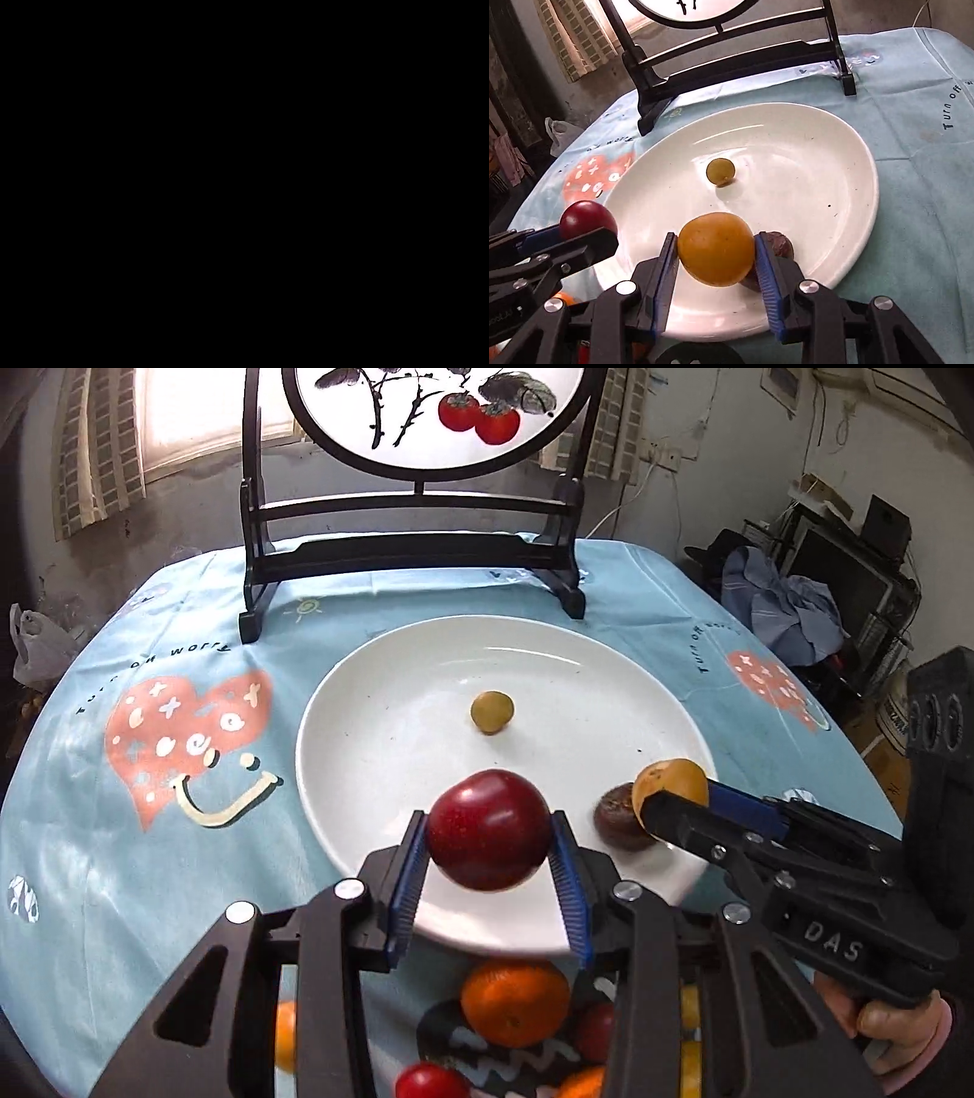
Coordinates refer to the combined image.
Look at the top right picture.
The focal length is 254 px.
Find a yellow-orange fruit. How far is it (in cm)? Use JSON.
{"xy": [716, 248], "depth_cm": 10.5}
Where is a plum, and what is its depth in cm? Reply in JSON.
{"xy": [587, 217], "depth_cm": 13.6}
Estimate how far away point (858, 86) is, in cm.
30.0
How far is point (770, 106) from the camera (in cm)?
28.0
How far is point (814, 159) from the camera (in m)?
0.227
